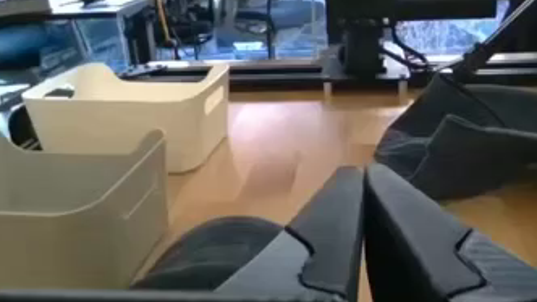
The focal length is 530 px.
remaining stroke from the fingertips to the dark cloth at (474, 139) (cm):
32.4
required lateral move for the dark cloth at (474, 139):
right
